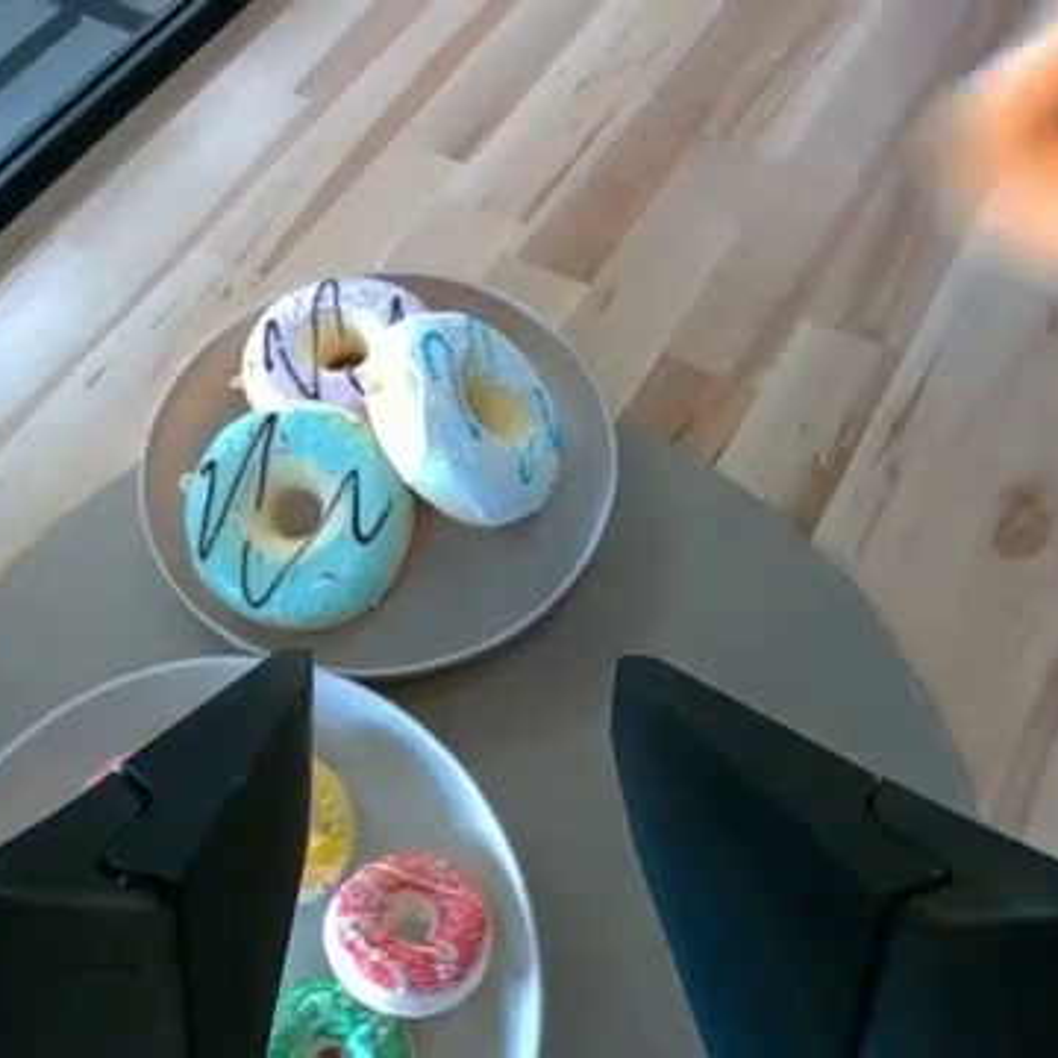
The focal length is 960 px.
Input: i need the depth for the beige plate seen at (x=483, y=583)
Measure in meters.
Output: Around 0.359 m.
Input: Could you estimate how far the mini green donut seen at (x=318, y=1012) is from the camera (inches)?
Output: Maybe 11.0 in.
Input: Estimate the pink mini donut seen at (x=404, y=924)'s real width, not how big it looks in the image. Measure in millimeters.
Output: It measures about 48 mm.
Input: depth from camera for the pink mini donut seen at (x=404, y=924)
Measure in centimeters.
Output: 27.8 cm from the camera.
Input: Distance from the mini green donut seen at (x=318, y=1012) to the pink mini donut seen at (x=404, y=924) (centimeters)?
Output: About 3.7 cm, straight-line.
